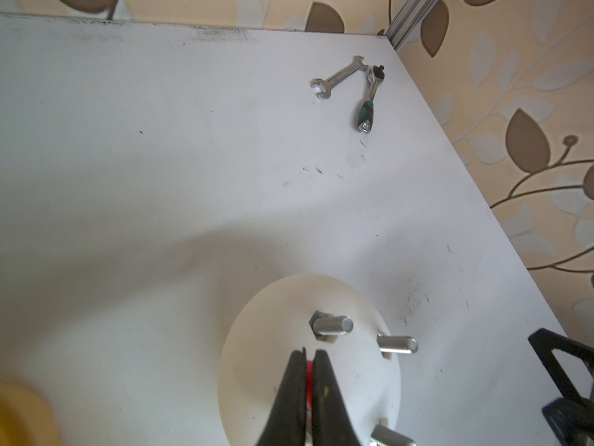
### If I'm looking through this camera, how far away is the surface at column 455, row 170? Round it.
17 in

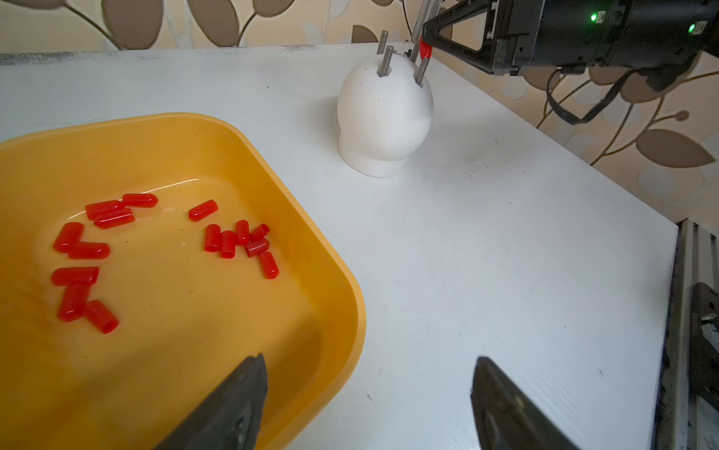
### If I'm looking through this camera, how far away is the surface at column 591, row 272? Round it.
13 in

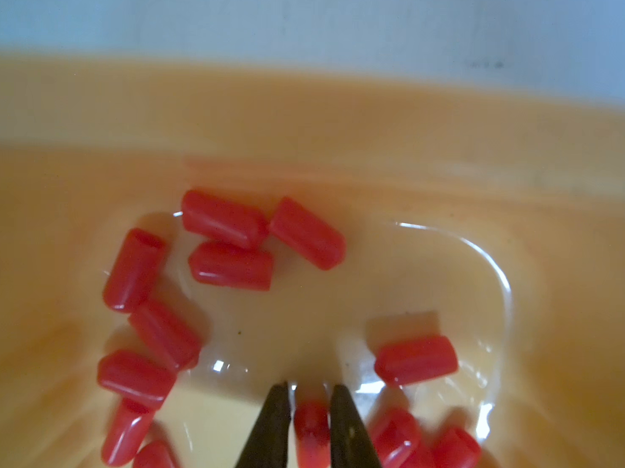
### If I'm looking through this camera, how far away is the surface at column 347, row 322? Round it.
4 in

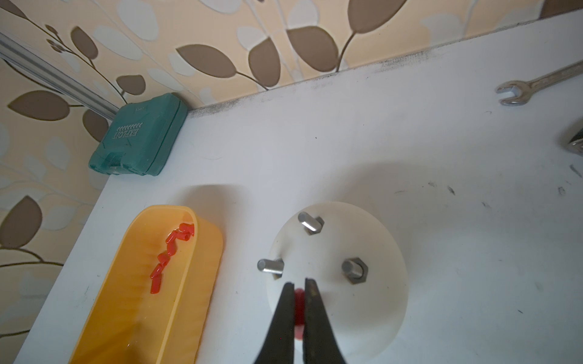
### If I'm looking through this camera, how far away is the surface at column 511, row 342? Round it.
7 in

